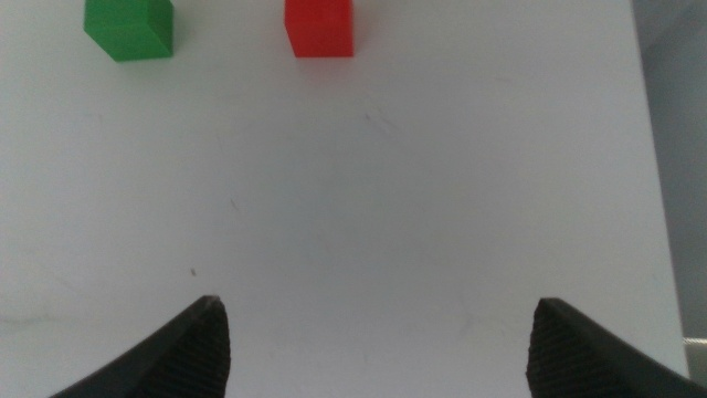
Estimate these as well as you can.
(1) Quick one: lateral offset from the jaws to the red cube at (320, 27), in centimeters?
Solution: 3.3 centimeters left
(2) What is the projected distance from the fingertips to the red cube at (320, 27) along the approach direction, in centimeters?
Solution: Around 30.3 centimeters
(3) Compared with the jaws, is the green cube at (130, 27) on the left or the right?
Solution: Left
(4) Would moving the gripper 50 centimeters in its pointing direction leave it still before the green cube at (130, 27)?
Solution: No
